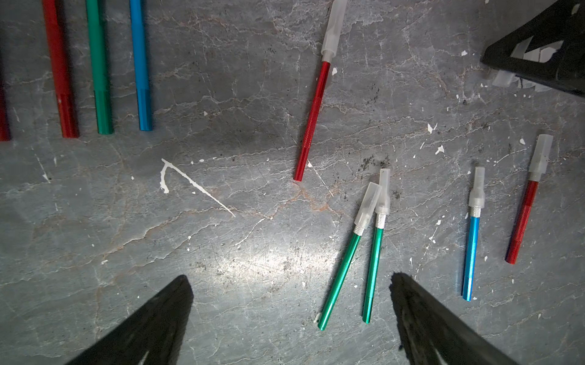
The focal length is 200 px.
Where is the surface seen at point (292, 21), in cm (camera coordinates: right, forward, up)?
(0.1, 16.4, 11.5)

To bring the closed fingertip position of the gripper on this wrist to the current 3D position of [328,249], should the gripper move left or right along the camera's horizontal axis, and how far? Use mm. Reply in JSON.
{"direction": "right", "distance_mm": 35}

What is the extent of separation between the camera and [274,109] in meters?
0.17

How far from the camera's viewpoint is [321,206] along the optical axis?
0.617ft

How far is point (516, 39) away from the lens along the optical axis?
0.583ft

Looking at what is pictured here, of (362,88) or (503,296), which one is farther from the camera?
(503,296)

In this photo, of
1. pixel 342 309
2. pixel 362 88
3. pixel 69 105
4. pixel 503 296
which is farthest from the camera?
pixel 503 296

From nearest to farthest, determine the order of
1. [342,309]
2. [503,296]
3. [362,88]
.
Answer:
[362,88] → [342,309] → [503,296]

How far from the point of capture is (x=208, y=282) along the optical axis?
175 millimetres

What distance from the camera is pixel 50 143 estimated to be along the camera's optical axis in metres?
0.14

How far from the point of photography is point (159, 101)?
0.496ft

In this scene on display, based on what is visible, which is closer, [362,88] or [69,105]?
[69,105]

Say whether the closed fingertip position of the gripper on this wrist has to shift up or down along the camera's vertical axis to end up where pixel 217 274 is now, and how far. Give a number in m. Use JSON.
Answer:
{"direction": "down", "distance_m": 0.030}

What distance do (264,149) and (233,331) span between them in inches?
6.13

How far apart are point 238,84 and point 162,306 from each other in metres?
0.14

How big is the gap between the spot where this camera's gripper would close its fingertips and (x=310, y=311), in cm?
12.9

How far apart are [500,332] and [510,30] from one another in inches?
13.12

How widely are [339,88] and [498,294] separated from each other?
1.009 feet

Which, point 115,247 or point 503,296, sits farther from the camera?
point 503,296

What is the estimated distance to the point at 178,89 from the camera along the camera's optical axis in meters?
0.15

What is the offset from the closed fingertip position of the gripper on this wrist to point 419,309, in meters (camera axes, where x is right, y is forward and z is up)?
(0.048, -0.018, 0.003)

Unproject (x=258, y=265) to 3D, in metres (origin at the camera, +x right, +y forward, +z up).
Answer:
(-0.030, 0.182, -0.075)

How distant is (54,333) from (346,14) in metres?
0.33

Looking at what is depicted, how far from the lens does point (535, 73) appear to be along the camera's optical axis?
6.21 inches

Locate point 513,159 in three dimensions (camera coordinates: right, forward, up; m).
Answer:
(0.251, 0.231, 0.015)

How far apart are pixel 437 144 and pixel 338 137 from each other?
0.11m

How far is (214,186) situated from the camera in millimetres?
167
